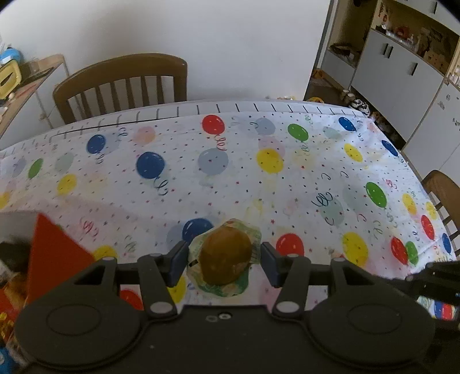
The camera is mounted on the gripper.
The breadth of the brown snack at <226, 251> is about 3.5 cm.
